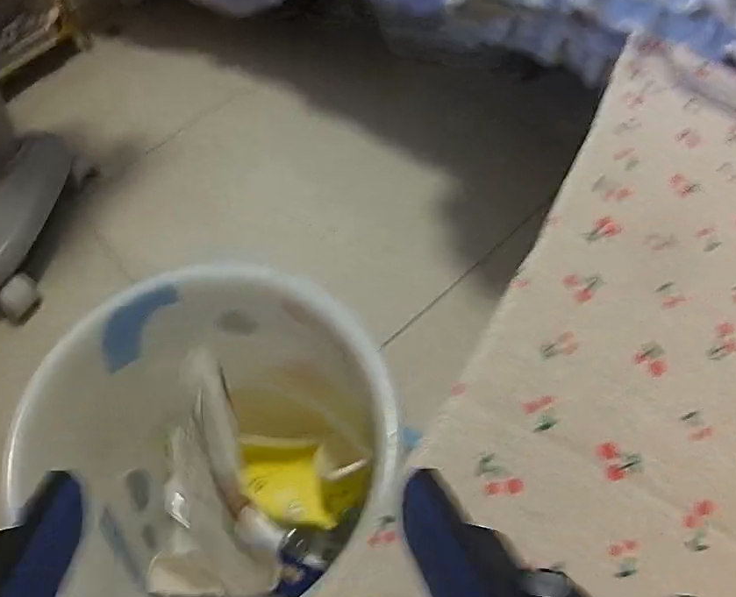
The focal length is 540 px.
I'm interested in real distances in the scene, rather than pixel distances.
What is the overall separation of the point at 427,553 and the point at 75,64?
62.12 inches

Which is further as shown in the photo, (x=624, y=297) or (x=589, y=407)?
(x=624, y=297)

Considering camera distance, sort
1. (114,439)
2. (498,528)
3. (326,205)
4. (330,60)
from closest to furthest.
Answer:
(498,528) → (114,439) → (326,205) → (330,60)

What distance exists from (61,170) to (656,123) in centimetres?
84.1

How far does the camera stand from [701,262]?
22.0 cm

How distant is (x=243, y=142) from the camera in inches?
33.08

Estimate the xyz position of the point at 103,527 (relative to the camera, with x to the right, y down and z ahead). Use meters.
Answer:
(-0.147, 0.132, 0.262)

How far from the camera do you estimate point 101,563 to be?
0.24 metres

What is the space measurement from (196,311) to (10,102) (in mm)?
1416

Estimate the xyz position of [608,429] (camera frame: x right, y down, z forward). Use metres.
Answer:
(0.092, 0.045, 0.184)

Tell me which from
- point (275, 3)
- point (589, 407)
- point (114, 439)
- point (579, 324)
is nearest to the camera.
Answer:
point (589, 407)

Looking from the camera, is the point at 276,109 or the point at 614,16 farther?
the point at 276,109

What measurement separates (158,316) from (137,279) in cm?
47.3

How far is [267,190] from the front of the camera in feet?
2.49

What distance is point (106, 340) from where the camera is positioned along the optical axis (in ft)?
0.84

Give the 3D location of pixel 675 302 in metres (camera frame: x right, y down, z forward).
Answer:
(0.137, -0.001, 0.211)

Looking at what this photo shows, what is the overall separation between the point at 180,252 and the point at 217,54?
0.59 metres

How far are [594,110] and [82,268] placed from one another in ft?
2.74

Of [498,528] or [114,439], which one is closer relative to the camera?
[498,528]

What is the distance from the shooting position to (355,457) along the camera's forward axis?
27.9 cm

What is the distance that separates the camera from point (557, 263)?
0.754 ft

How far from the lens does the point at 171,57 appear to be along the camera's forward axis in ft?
3.64

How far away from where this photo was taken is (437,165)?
2.430 feet
